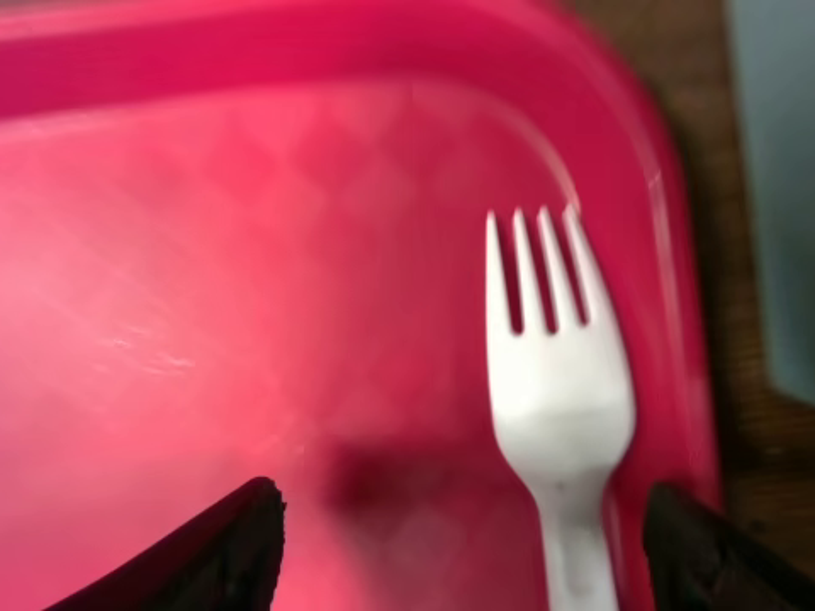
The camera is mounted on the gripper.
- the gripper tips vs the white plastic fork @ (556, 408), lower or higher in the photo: lower
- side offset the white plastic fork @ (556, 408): right: 17 mm
